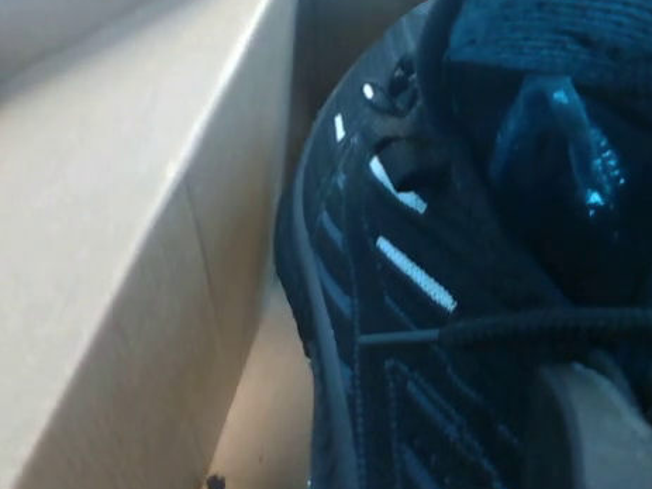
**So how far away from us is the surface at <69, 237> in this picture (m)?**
0.251

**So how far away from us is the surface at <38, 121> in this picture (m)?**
0.344

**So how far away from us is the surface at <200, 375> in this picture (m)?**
0.289

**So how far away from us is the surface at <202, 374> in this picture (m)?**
0.291

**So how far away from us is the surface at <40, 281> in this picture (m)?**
0.241

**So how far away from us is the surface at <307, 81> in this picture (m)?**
0.364

